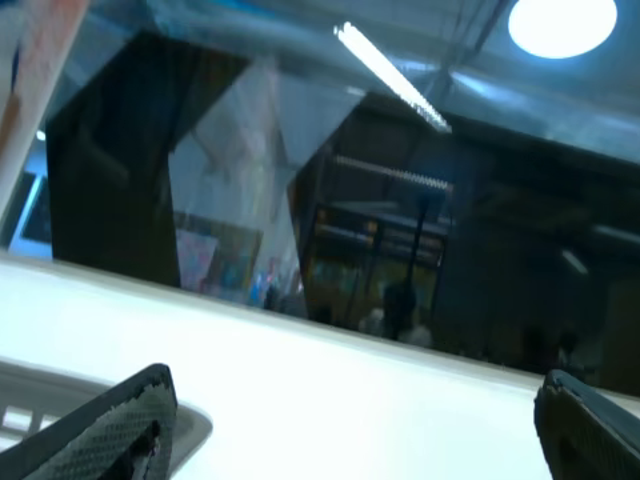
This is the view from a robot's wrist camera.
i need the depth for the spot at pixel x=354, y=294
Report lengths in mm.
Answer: 703 mm.
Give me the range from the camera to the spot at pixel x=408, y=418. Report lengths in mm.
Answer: 629 mm.
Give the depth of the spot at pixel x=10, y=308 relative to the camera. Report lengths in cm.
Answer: 67.9 cm.
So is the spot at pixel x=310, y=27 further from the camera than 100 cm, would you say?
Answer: No.
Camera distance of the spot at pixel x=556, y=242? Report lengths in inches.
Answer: 27.8 in.
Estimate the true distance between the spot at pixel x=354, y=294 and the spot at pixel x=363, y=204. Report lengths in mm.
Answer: 149 mm.
